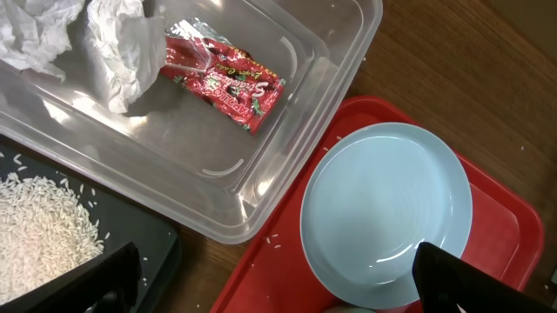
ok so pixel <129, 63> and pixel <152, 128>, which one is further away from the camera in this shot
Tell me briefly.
I think pixel <152, 128>.

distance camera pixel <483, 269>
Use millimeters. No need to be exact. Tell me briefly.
325 mm, roughly.

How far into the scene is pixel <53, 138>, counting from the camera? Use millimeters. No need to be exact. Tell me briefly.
216 mm or so.

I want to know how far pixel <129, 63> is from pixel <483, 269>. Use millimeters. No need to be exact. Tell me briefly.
Roughly 420 mm in a straight line.

